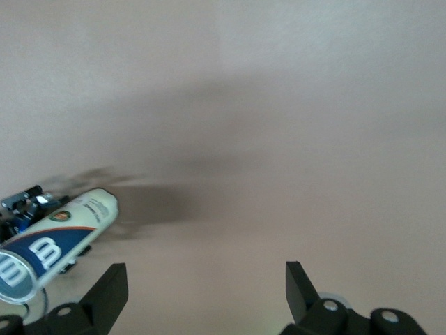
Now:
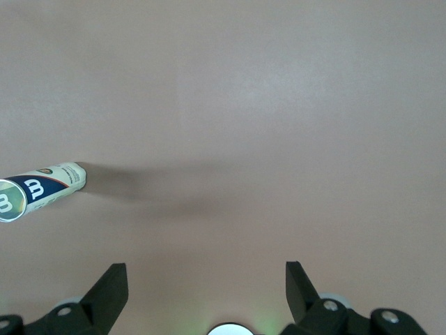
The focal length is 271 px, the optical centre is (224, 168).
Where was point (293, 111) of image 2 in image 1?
[405, 93]
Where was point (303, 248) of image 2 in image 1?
[408, 275]
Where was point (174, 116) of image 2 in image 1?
[221, 118]
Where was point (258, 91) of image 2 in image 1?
[350, 68]
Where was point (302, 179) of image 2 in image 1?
[413, 190]
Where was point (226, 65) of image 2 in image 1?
[295, 32]
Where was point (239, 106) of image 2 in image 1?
[318, 95]
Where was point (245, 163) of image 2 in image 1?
[328, 175]
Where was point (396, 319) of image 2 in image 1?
on the gripper
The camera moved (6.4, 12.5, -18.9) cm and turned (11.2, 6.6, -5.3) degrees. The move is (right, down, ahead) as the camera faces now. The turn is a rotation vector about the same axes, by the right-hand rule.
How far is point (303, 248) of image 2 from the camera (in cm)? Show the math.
In image 1: (408, 275)
Lens distortion: small
Without the rotation = (408, 275) rotated by (-11.2, -6.6, 5.3) degrees = (369, 348)
Parallax in y = 348 - 248 = 100 px
Pixels from centre = 348 - 168 = 180 px
Depth = (focal length · move down - pixels from centre · move ahead) / parallax = (271 · 12.5 - 180 · (-18.9)) / 100 = (3387.5 - (-3402)) / 100 = 6789.5 / 100 = 67.9 cm
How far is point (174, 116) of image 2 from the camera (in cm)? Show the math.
In image 1: (221, 118)
Lens distortion: small
Without the rotation = (221, 118) rotated by (-11.2, -6.6, 5.3) degrees = (192, 170)
Parallax in y = 170 - 116 = 54 px
Pixels from centre = 170 - 168 = 2 px
Depth = (focal length · move down - pixels from centre · move ahead) / parallax = (271 · 12.5 - 2 · (-18.9)) / 54 = (3387.5 - (-37.8)) / 54 = 3425.3 / 54 = 63.4 cm
